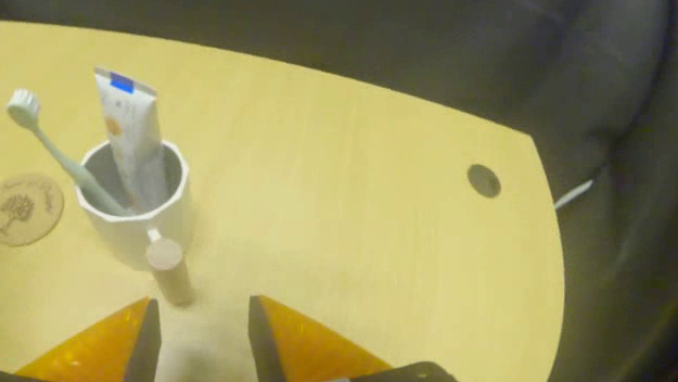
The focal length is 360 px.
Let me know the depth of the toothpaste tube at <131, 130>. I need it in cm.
Around 17.3 cm.

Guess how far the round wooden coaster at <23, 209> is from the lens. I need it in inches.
Looks like 9.3 in.

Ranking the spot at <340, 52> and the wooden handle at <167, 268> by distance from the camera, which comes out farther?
The spot at <340, 52>, it's more distant.

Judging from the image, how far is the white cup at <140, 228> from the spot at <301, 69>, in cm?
The distance is about 38.2 cm.

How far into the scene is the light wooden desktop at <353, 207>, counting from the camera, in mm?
Estimated at 358 mm.

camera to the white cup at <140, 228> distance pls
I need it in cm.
Looks like 19.7 cm.

